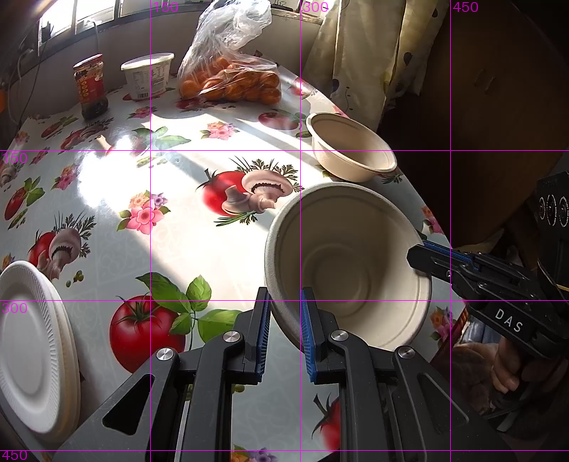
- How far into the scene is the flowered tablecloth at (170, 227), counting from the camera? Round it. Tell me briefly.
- Maybe 0.19 metres.
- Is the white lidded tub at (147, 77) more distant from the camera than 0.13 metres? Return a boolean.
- true
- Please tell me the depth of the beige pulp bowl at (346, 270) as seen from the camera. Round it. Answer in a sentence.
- I'd estimate 0.18 metres.
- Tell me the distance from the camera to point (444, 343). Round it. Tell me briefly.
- 0.18 metres or so.
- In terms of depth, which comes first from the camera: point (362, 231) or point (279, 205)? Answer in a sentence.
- Point (362, 231) is closer to the camera.
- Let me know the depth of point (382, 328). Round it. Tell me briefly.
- Roughly 0.14 metres.
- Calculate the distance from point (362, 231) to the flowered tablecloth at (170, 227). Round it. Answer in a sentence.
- That's roughly 0.17 metres.
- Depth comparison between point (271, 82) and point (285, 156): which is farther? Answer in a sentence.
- The farther one is point (271, 82).
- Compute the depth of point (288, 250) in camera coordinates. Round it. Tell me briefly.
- Close to 0.15 metres.
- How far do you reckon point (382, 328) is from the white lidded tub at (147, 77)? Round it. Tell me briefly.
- Roughly 0.53 metres.
